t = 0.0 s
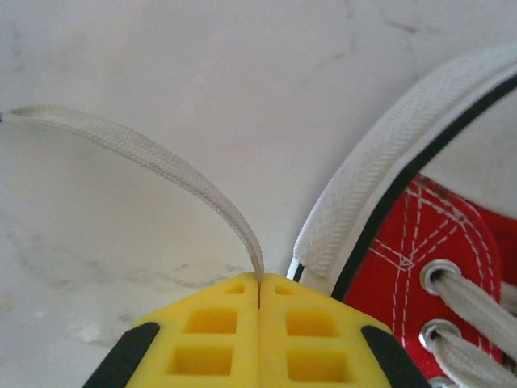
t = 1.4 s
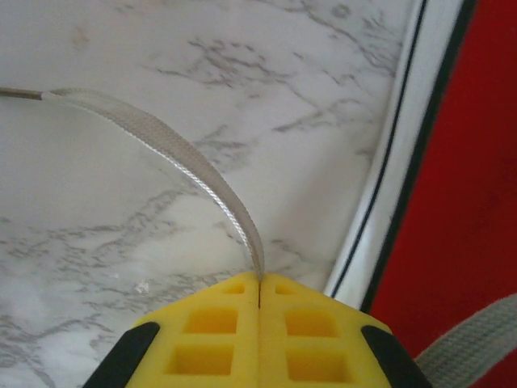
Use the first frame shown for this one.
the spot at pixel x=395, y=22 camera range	109 millimetres
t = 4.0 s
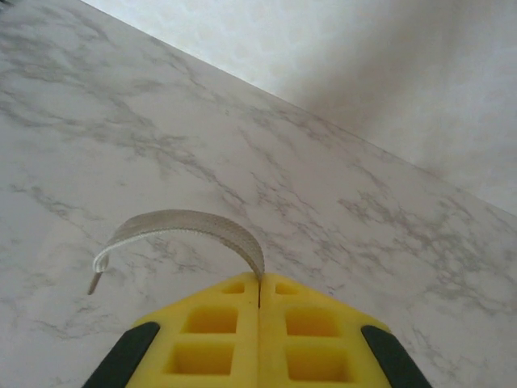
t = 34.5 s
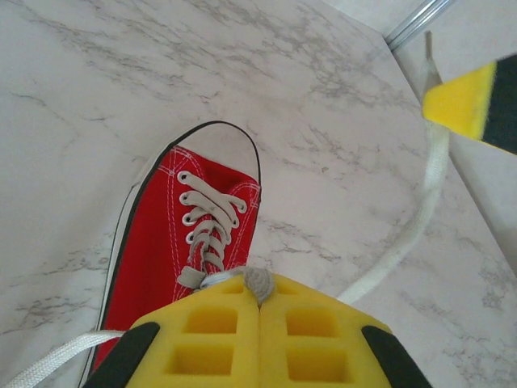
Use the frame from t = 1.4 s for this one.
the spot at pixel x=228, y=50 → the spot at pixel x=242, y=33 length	7 millimetres
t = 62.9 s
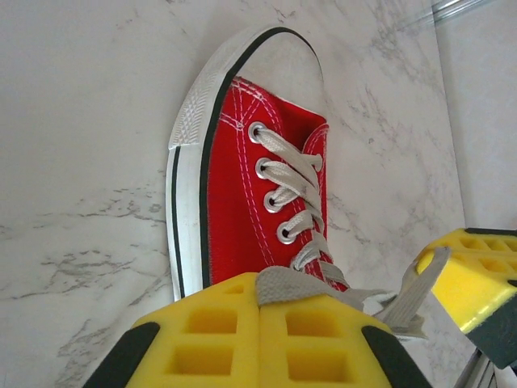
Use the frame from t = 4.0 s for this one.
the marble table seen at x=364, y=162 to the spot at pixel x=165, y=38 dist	411 millimetres
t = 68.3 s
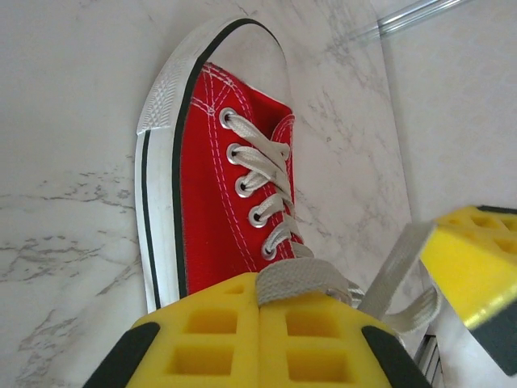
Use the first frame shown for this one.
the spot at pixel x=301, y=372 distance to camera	63 millimetres
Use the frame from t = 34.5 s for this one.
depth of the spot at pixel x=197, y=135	224 millimetres
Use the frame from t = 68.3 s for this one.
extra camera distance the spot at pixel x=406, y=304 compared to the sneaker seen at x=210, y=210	383 millimetres
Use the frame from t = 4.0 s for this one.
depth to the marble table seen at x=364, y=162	592 millimetres
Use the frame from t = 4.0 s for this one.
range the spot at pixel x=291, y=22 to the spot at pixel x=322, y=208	283 millimetres
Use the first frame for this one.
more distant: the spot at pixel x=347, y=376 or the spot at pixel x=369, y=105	The spot at pixel x=369, y=105
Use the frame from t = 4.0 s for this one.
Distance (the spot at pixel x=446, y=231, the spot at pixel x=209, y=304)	645 millimetres
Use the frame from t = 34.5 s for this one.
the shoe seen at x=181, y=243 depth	189 millimetres
